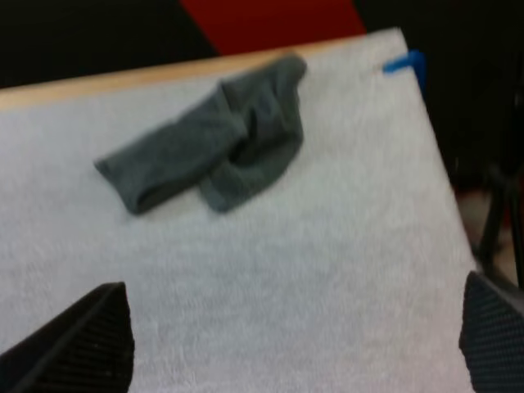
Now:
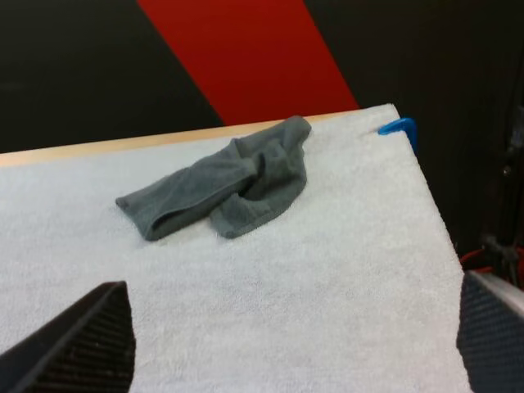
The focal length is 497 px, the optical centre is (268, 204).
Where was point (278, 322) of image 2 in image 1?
[277, 317]
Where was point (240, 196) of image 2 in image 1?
[231, 161]
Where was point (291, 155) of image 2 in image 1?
[285, 107]
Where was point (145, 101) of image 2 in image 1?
[118, 17]
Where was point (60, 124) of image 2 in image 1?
[27, 45]
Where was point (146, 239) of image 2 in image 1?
[131, 212]
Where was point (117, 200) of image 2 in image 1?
[96, 162]
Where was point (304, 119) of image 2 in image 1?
[300, 53]
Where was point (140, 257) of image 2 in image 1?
[127, 235]
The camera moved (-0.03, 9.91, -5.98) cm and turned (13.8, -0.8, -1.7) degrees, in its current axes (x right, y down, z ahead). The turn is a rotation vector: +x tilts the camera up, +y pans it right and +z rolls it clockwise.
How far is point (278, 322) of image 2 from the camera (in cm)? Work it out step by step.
Match in image 1: (277, 317)
Lens distortion: small
Without the rotation = (277, 317) rotated by (-13.8, 0.8, 1.7) degrees = (280, 453)
Disparity in y = 453 − 322 = 131 px
Pixels from centre = 453 − 204 = 249 px
Depth = (focal length × move down − pixels from centre × move ahead) ÷ disparity = (497 × 9.91 − 249 × (-5.98)) ÷ 131 = (4925.27 − (-1489.02)) ÷ 131 = 6414.29 ÷ 131 = 49.0 cm
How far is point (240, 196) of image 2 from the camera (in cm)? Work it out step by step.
Match in image 1: (231, 161)
Lens distortion: small
Without the rotation = (231, 161) rotated by (-13.8, 0.8, 1.7) degrees = (237, 280)
Disparity in y = 280 − 196 = 84 px
Pixels from centre = 280 − 204 = 76 px
Depth = (focal length × move down − pixels from centre × move ahead) ÷ disparity = (497 × 9.91 − 76 × (-5.98)) ÷ 84 = (4925.27 − (-454.48)) ÷ 84 = 5379.75 ÷ 84 = 64.0 cm
